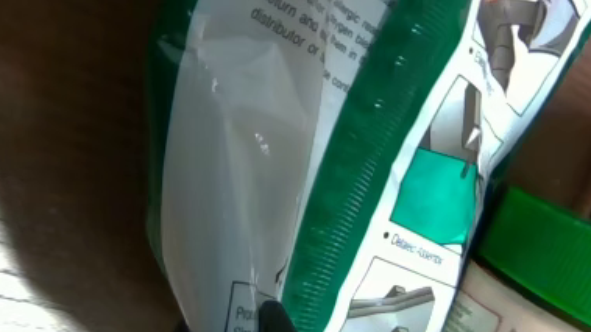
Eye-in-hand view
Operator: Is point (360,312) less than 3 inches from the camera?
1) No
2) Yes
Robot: 1
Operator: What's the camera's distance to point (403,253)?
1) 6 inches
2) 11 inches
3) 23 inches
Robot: 1
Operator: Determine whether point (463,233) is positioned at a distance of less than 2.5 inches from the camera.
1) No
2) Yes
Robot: 1
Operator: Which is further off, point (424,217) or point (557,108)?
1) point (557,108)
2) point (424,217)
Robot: 1
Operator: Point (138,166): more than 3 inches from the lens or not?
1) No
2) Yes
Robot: 2
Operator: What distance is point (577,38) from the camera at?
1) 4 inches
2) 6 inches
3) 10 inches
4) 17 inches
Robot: 2
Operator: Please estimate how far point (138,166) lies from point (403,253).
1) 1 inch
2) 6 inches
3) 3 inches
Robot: 3
